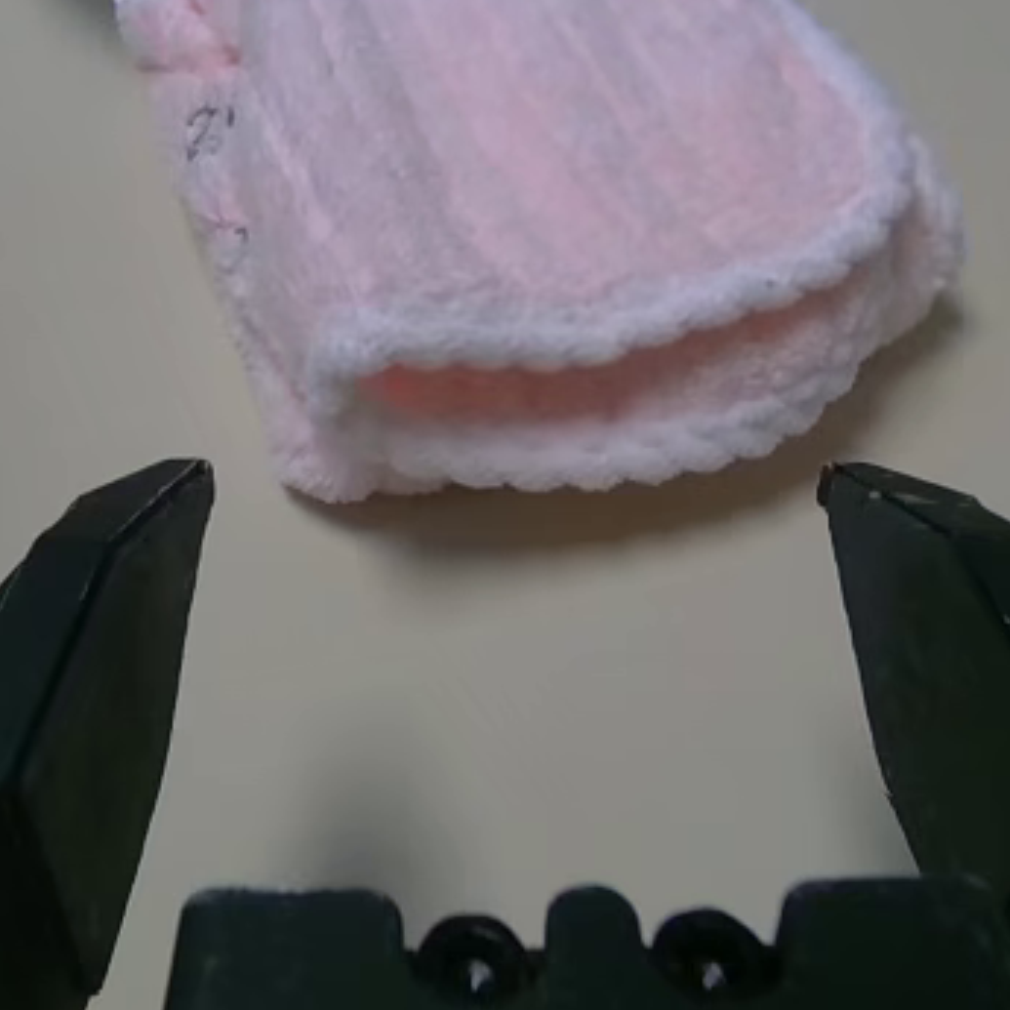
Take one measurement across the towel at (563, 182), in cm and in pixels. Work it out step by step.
Real span ≈ 14.3 cm
Edge pixels: (185, 200), (931, 165)
Span in the image = sqrt((931 - 185)^2 + (200 - 165)^2) = 747 px
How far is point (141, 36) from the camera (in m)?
0.255
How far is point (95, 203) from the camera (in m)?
0.249
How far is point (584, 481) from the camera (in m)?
0.186
